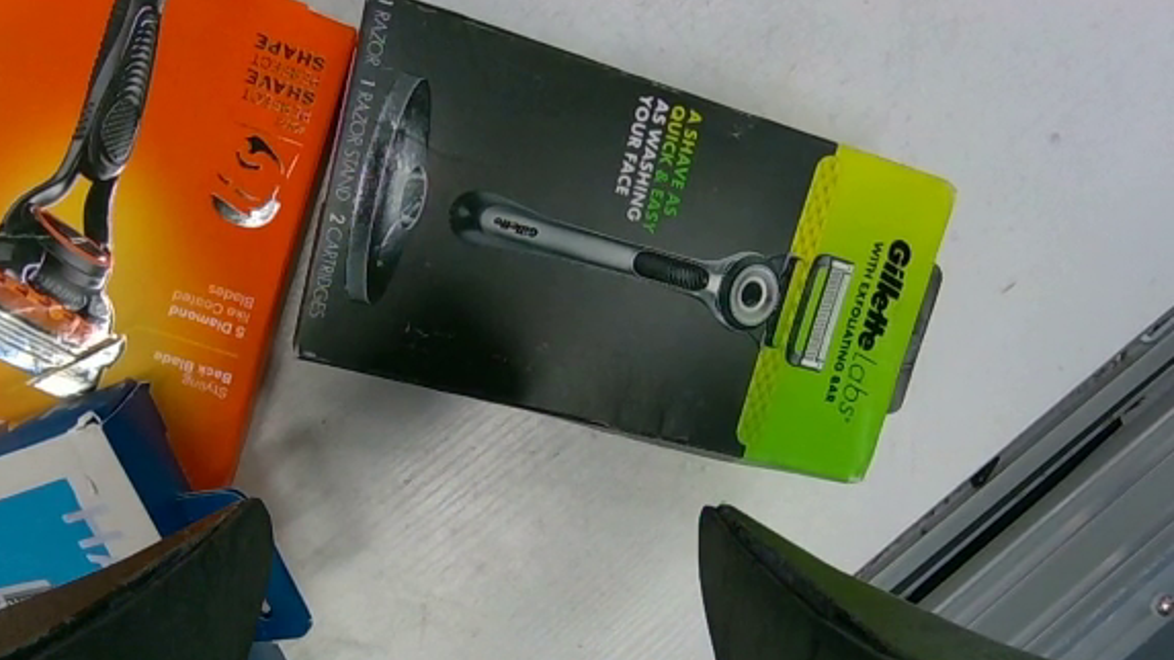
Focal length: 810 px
Dragging a cursor across the photo from the right edge to the left edge, which would it pass first, the black pack at pixel column 599, row 273 or the light blue pack at pixel column 7, row 540?
the black pack
In image coordinates where x increases rightward, what sign, negative or positive, does the horizontal displacement from the light blue pack at pixel column 7, row 540 to the black pack at pixel column 599, row 273 have?
positive
